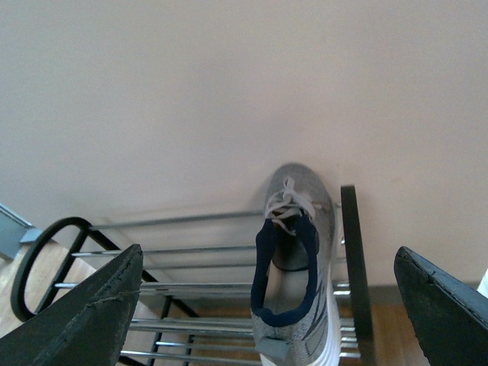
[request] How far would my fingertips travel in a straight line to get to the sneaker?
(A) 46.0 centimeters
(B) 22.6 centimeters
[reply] (B)
